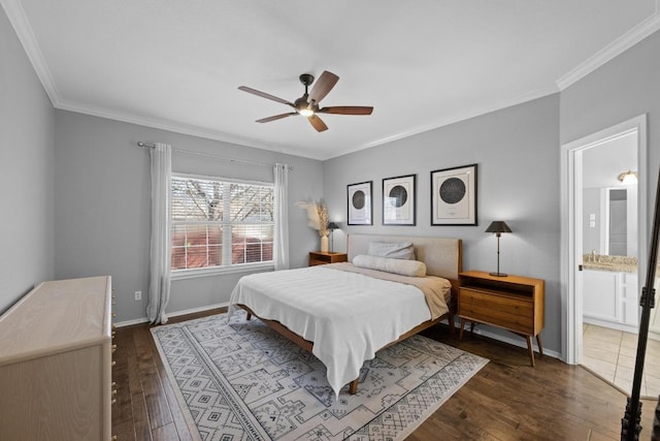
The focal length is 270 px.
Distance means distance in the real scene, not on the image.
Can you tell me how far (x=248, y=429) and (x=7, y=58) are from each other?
9.30 ft

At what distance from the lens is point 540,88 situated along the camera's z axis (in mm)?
2801

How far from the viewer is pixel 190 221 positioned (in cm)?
414

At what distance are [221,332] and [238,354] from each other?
2.28ft

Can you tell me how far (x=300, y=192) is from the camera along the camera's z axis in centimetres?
542

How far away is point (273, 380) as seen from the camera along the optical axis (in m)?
2.37

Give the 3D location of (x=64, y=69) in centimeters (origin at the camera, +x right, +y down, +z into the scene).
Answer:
(-242, -137, 250)

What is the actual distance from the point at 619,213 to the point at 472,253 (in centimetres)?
218

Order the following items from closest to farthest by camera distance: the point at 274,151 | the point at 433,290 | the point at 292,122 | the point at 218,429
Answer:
the point at 218,429 < the point at 433,290 < the point at 292,122 < the point at 274,151

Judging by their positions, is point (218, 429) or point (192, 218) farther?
point (192, 218)

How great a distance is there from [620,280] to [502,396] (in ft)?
8.68

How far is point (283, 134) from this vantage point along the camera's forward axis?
4.34 meters

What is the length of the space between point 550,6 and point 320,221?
4277 millimetres

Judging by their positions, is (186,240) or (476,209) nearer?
(476,209)

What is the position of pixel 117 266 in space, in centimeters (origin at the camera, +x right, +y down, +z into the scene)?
(-274, 60, 353)

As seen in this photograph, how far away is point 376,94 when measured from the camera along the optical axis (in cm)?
297

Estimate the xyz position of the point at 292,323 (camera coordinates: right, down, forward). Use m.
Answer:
(-0.34, 0.94, 2.51)

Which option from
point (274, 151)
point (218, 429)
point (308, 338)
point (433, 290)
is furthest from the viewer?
point (274, 151)

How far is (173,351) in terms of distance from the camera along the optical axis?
289 centimetres

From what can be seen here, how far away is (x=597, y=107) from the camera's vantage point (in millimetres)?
2348

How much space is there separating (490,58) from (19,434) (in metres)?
3.57

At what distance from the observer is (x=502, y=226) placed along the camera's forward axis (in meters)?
2.92

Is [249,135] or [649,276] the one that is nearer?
[649,276]
